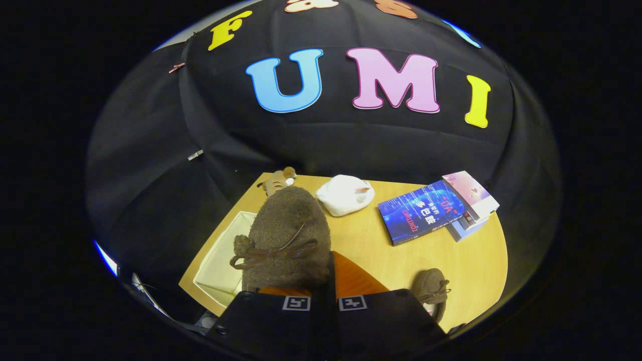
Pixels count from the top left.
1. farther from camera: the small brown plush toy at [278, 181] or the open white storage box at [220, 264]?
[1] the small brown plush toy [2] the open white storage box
[1] the small brown plush toy
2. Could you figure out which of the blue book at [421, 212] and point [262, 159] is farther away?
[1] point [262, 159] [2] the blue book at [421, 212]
[1] point [262, 159]
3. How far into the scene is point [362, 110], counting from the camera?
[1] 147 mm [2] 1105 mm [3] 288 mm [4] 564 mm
[4] 564 mm
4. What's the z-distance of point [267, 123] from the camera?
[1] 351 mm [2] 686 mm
[2] 686 mm
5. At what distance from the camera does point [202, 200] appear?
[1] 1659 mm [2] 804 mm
[2] 804 mm
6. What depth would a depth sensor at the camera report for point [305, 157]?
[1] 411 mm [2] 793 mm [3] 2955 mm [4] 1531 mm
[2] 793 mm
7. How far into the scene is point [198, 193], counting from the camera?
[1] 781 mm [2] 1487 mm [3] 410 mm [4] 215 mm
[1] 781 mm
